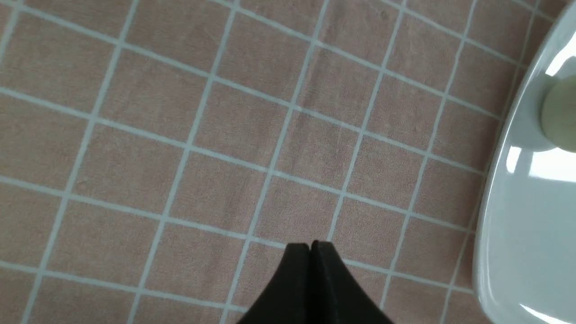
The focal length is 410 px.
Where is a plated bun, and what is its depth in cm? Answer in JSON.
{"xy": [560, 119], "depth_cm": 25.9}
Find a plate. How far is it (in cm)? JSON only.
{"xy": [521, 234], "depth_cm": 28.0}
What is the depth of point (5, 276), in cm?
19.7
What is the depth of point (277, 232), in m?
0.236
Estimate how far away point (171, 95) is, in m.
0.215
